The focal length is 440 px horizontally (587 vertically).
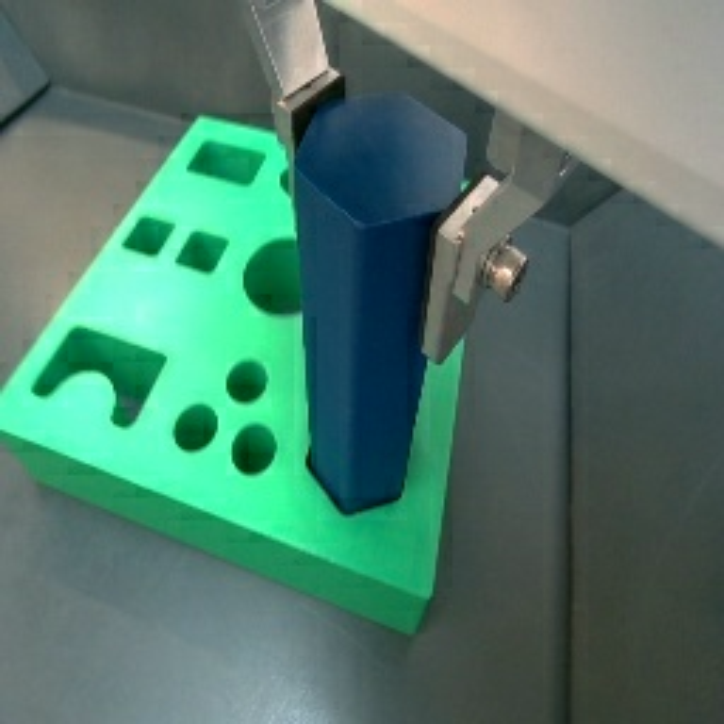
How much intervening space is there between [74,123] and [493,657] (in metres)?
0.504

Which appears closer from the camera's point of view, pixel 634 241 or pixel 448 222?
pixel 448 222

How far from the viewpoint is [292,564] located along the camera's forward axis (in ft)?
0.702

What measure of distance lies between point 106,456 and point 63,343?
0.228 feet

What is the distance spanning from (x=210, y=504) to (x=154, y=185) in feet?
0.646

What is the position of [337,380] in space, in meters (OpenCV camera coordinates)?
(-0.006, 0.005, 0.154)

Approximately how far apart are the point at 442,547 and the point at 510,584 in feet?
0.129

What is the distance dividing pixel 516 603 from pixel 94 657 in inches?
8.62

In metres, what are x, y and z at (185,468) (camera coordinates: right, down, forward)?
(-0.082, 0.039, 0.214)

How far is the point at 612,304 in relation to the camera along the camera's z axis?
305 millimetres

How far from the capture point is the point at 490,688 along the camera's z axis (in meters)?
0.219

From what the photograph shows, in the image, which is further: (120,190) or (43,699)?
(120,190)

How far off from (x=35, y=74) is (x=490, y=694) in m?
0.580

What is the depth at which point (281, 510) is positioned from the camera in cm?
20.6

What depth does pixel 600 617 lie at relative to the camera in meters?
0.221

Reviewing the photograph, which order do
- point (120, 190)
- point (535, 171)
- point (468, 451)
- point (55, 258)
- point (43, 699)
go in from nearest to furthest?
1. point (535, 171)
2. point (43, 699)
3. point (468, 451)
4. point (55, 258)
5. point (120, 190)

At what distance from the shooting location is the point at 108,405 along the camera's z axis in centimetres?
22.9

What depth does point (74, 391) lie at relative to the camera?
232mm

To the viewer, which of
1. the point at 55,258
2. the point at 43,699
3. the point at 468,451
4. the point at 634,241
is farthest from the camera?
the point at 55,258

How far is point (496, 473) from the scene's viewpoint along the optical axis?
10.80 inches

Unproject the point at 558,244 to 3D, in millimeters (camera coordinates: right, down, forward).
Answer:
(176, -76, 378)

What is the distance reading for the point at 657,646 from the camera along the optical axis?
0.196 m

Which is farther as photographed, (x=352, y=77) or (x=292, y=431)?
(x=352, y=77)
